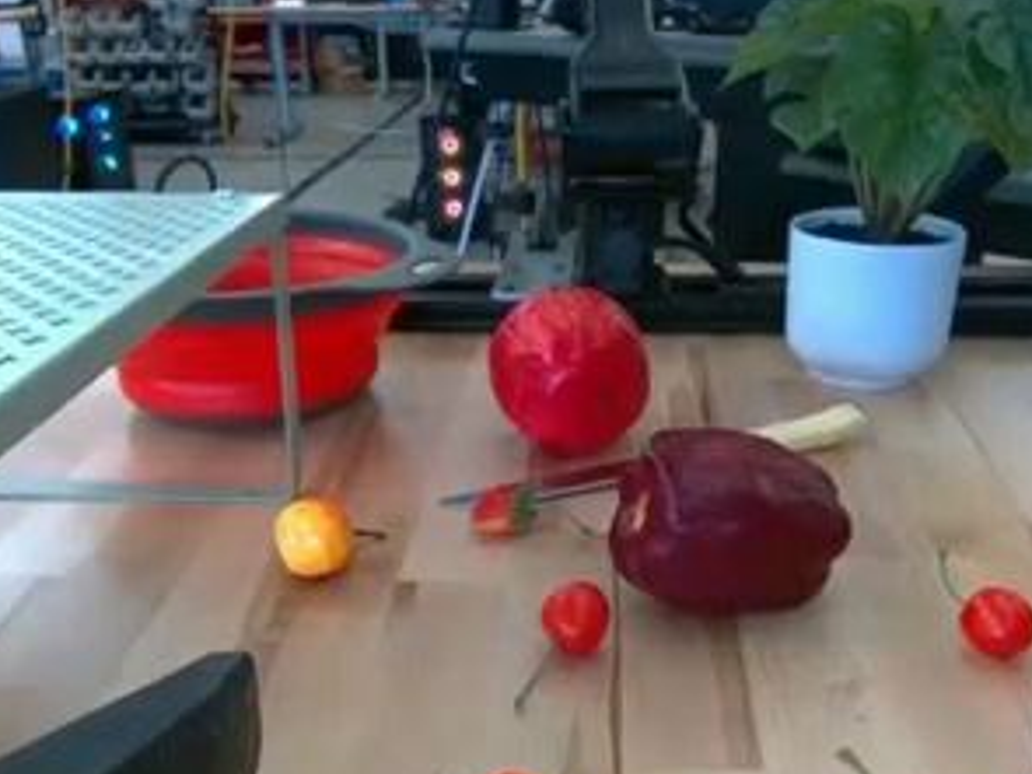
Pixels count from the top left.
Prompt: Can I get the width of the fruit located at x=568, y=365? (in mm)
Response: My estimate is 76 millimeters.

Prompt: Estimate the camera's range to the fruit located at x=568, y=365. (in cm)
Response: Estimated at 53.3 centimeters.

